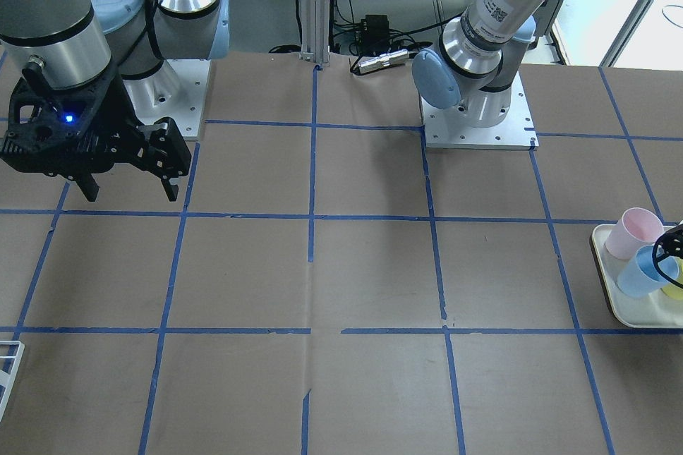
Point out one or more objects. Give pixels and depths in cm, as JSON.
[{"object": "aluminium frame post", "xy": [315, 25], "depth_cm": 110.9}]
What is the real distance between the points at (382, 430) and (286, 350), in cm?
20.5
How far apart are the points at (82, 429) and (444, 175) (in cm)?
80.6
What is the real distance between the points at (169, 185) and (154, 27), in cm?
52.7
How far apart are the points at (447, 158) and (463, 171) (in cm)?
4.7
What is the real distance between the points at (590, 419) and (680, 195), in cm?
55.8
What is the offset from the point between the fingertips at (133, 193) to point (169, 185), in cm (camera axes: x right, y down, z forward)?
4.9, -0.7, -2.2
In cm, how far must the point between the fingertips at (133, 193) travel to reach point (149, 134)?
10.6
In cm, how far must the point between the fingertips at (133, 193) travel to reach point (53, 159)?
17.2
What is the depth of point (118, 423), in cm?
76.5
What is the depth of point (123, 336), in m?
0.832
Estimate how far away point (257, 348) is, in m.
0.833
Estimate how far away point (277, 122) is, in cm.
109.3
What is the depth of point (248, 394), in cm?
79.5
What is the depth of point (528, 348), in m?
0.859
